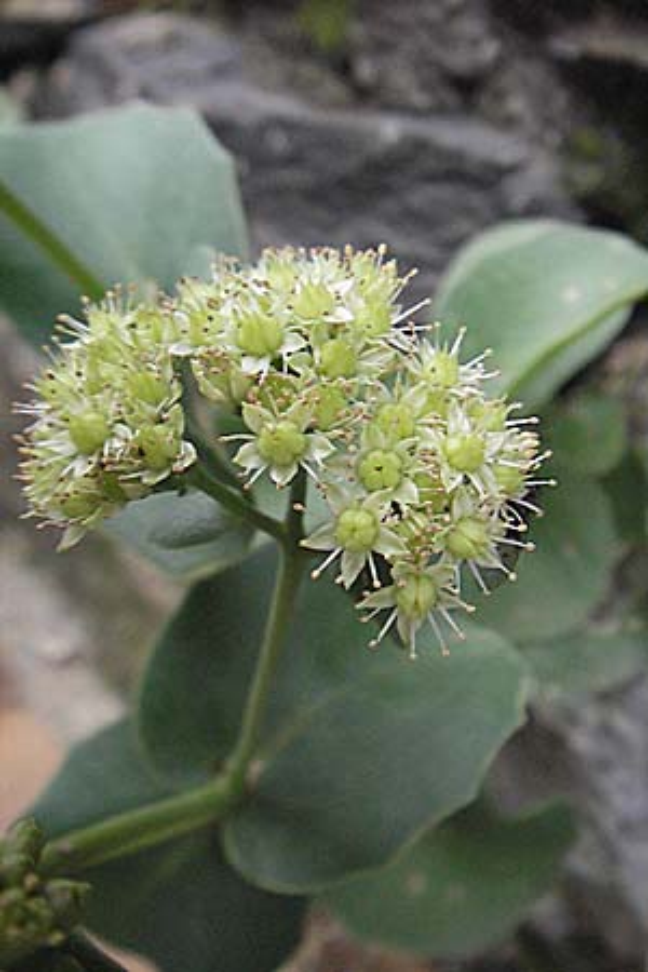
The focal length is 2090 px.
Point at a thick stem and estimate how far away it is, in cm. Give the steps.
Position in the image: (238, 763)
Edge pixels: (74, 871), (303, 478)
Span in the image = √((303 - 74)² + (871 - 478)²) = 455 px
Real span ≈ 4.6 cm
Distance from the camera = focal length × real span / span in the image = 2090 × 4.6 / 455 = 21.1 cm
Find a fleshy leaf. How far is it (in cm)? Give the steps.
Position in the image: (325, 726)
Edge pixels: (147, 679), (484, 770)
Span in the image = √((484 - 147)² + (770 - 679)²) = 349 px
Real span ≈ 3.8 cm
Distance from the camera = focal length × real span / span in the image = 2090 × 3.8 / 349 = 22.8 cm
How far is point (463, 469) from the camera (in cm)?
18.4
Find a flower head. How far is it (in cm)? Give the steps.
Position in the image: (299, 417)
Edge pixels: (57, 353), (536, 482)
Span in the image = √((536 - 57)² + (482 - 353)²) = 496 px
Real span ≈ 4.4 cm
Distance from the camera = focal length × real span / span in the image = 2090 × 4.4 / 496 = 18.5 cm
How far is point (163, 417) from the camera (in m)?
0.187
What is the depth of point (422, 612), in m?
0.184
